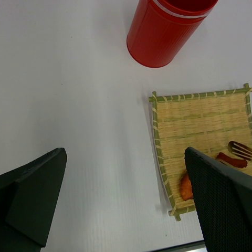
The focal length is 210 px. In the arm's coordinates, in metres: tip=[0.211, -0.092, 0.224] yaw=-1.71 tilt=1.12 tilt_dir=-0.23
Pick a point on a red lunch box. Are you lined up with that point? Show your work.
Red lunch box: at (167, 29)
Spot straight below the gripper: (102, 166)
Error right in the image ≈ 0.081 m
Error up in the image ≈ 0.193 m
Image right, in the arm's axes = (cos(yaw), sin(yaw)) = (cos(-1.71), sin(-1.71)) = (-0.139, -0.990)
Image up, in the arm's axes = (-sin(yaw), cos(yaw)) = (0.990, -0.139)
Move = error right * image right + error up * image up = 0.081 * (-0.139, -0.990) + 0.193 * (0.990, -0.139) = (0.180, -0.107) m
Target = tip + move = (0.211, -0.092) + (0.180, -0.107) = (0.391, -0.199) m
Distance to move = sqrt(0.180^2 + (-0.107)^2) = 0.209 m
Lined up (within 0.02 m)? 0.209 >= 0.02, so no
